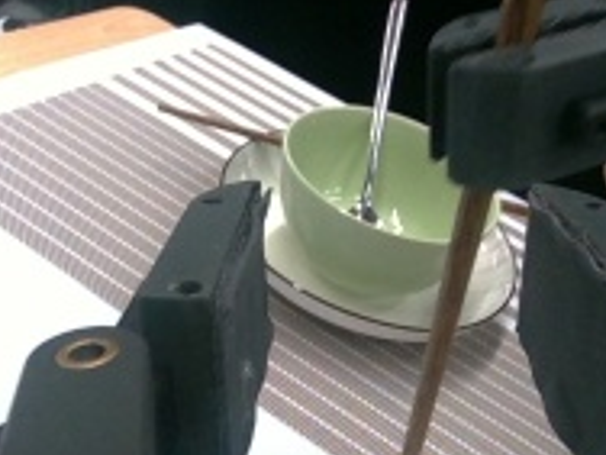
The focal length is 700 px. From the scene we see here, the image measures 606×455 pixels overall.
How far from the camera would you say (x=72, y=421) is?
0.205ft

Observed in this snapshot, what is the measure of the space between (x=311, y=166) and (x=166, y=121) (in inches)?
5.25

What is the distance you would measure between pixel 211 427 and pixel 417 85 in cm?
136.1

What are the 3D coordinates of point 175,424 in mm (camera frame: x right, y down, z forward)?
(-14, 22, 80)

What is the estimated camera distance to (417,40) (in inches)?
53.10

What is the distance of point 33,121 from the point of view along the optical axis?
442 mm

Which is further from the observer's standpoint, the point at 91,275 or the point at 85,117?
the point at 85,117

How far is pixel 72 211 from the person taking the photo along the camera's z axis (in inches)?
15.23

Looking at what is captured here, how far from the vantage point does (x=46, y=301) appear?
0.332m

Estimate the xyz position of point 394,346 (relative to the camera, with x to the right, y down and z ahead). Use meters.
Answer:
(0.050, 0.064, 0.370)

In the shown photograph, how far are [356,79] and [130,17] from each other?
0.863 meters

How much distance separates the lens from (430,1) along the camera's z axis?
4.278 ft

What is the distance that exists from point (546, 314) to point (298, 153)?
0.970 ft

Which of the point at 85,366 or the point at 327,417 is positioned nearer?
the point at 85,366

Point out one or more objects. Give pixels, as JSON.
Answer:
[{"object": "stick", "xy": [449, 333]}]

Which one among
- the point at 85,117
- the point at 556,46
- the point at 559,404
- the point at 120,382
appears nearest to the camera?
the point at 120,382

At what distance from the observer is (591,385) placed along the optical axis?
8.3cm

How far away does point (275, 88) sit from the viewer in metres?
0.571
